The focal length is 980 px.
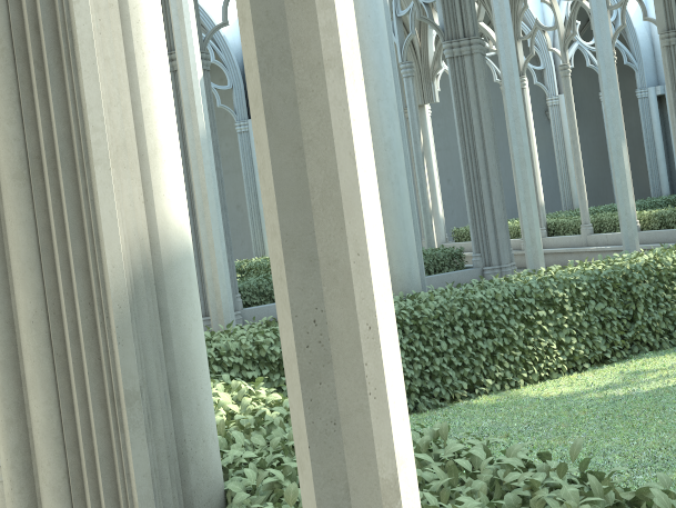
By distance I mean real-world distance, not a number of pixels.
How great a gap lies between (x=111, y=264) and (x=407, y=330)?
17.0 ft

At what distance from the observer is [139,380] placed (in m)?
2.83

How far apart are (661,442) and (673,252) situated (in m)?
3.58

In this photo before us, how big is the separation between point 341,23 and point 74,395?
1.68 meters

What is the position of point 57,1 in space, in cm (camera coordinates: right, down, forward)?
(-80, -72, 276)

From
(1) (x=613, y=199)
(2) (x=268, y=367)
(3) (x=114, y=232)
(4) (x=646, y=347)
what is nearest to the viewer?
(3) (x=114, y=232)

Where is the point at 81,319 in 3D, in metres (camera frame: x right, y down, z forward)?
(-0.73, 0.19, 2.81)

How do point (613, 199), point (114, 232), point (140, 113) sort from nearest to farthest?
point (114, 232) < point (140, 113) < point (613, 199)

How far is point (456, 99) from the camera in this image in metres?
14.9

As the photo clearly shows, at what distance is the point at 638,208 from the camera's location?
26.6 meters

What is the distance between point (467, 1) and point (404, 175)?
23.1ft

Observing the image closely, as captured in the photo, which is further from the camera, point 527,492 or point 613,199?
point 613,199

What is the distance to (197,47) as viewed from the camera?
8.13 meters

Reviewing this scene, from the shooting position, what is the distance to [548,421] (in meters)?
6.91

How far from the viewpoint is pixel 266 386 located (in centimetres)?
718

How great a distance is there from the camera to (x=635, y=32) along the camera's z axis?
92.2ft

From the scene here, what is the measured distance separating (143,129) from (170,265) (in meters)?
0.43

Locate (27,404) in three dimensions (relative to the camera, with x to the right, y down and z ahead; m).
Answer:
(-0.92, 0.44, 2.94)

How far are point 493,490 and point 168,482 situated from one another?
958 mm

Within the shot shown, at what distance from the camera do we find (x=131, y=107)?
299 centimetres

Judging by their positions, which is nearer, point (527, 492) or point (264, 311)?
point (527, 492)

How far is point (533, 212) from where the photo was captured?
9656mm
